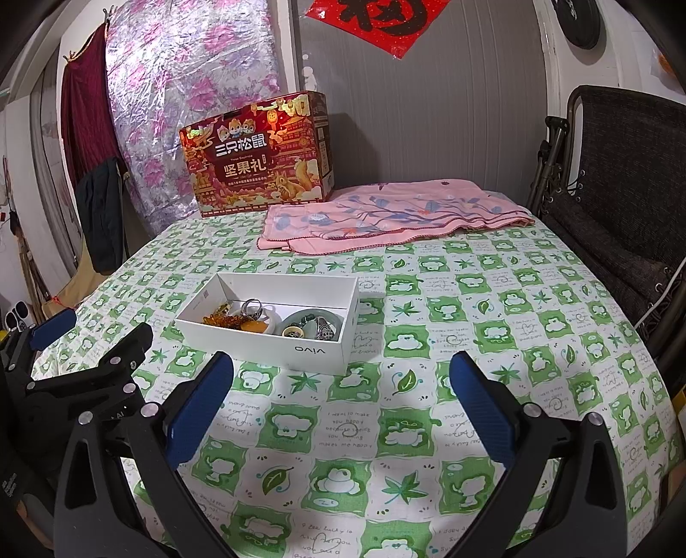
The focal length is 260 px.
[request] As seen in the photo, which lies farther from the camera: the surface at 120,220 or the surface at 501,222?
[reply] That's the surface at 120,220.
[request] As seen in the photo, which lies farther from the camera: the surface at 317,374 or the surface at 564,222?
[reply] The surface at 564,222 sits farther back.
[request] Estimate the distance between the camera and the surface at 370,175.
[reply] It's about 30.1 inches away.
[request] Range to the surface at 188,114?
[reply] Its depth is about 25.0 inches.
[request] The surface at 272,389 is how far from the camera?
[reply] Roughly 8.7 inches.
[request] How far from the surface at 564,222 is the surface at 120,220?
[reply] Around 56.1 inches.
